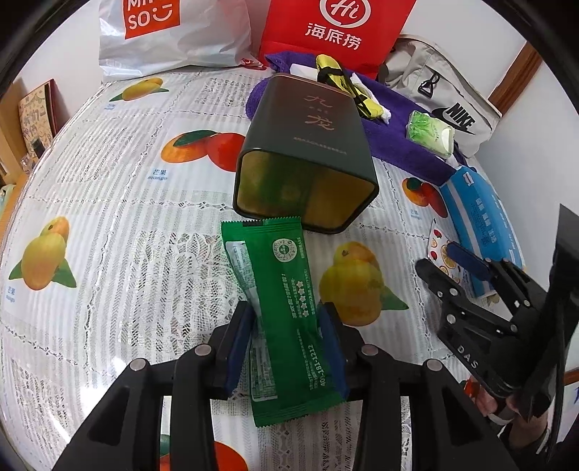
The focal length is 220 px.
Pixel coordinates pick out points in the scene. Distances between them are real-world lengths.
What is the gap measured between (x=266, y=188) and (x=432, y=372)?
0.123 m

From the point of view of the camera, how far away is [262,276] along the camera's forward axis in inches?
4.88

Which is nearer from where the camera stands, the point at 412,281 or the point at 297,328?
the point at 297,328

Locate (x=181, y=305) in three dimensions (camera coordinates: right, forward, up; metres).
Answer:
(-0.061, 0.117, -0.031)

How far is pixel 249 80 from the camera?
0.245 m

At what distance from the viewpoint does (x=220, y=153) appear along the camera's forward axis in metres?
0.172

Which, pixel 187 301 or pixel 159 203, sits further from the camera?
pixel 159 203

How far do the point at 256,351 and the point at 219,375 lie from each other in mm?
46

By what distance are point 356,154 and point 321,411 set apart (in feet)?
0.508

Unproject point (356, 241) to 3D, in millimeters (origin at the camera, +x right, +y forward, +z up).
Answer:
(56, 169, 8)

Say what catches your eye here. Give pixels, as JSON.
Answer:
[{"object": "fruit-printed lace tablecloth", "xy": [108, 224]}]

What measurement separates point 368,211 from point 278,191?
0.098 m

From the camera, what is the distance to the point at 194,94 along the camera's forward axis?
20.3 cm

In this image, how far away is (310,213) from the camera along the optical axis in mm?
145

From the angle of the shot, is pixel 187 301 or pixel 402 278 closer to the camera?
pixel 187 301

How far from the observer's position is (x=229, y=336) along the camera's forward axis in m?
0.084

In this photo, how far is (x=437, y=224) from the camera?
0.699 feet

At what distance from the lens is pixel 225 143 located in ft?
0.584
